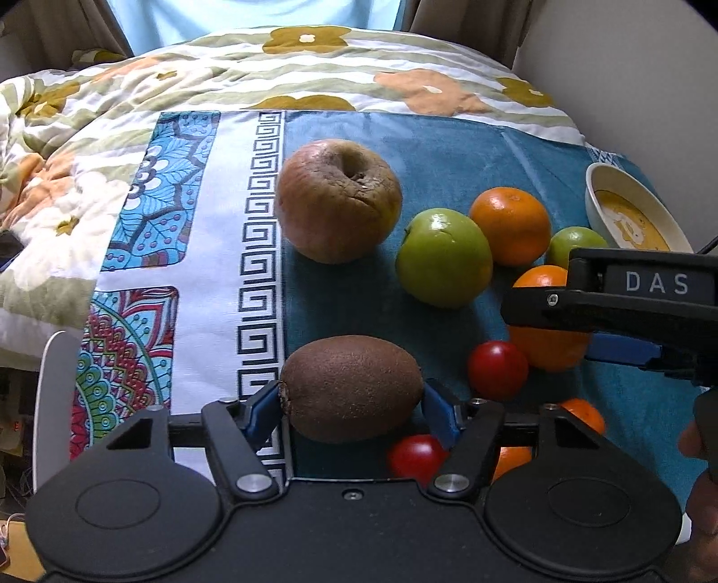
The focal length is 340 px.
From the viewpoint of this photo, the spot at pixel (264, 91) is 64.0 cm away.
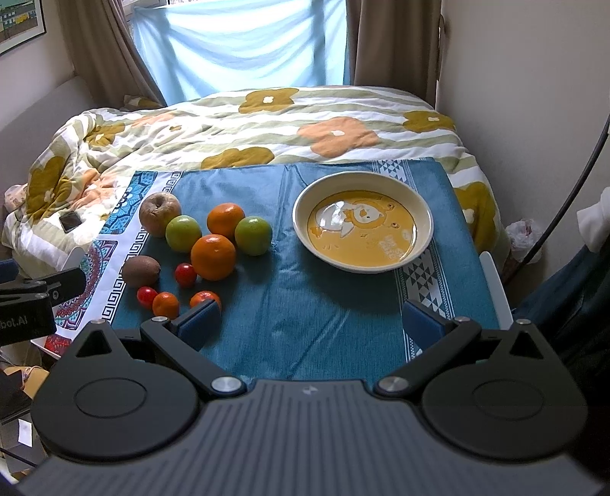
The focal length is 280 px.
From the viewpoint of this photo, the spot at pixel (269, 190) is 49.9 cm away.
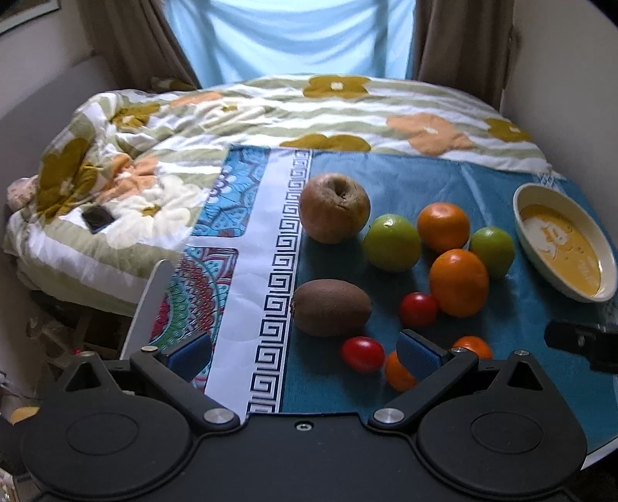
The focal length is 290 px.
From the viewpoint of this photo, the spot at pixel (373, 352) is 20.9 cm away.
